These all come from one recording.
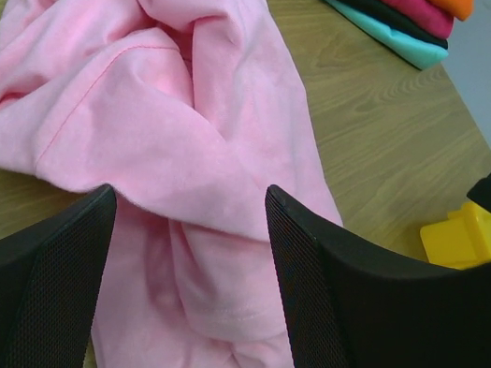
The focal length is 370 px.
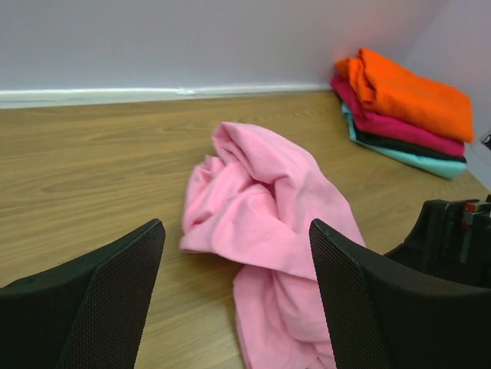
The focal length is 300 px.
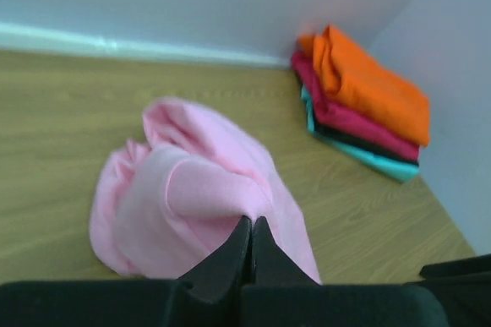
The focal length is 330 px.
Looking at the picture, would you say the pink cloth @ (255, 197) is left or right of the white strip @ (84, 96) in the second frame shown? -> right
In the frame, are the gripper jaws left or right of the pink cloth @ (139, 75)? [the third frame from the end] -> right
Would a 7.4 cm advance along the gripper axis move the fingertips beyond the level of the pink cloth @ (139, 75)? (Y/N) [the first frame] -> Y
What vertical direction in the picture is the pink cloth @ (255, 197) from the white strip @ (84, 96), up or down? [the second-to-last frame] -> down
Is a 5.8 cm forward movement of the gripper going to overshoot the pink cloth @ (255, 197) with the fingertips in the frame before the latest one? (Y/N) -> N
